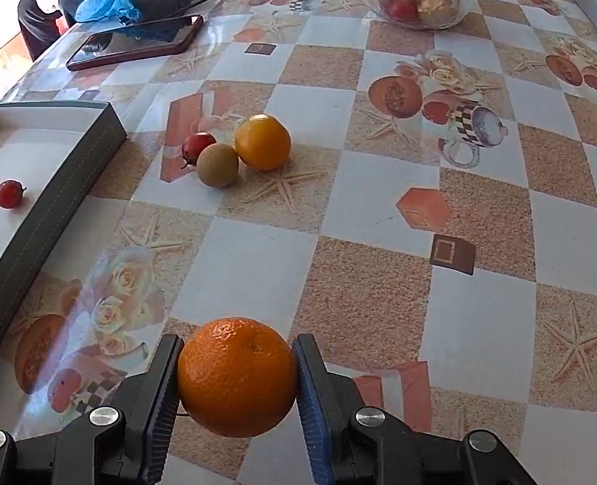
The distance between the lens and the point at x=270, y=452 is 14.9 cm.
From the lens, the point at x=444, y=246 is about 19.7 cm away.
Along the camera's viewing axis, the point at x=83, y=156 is 22.6 cm out.
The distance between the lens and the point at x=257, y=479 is 14.3 cm.
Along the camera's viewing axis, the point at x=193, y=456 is 14.9 cm out.
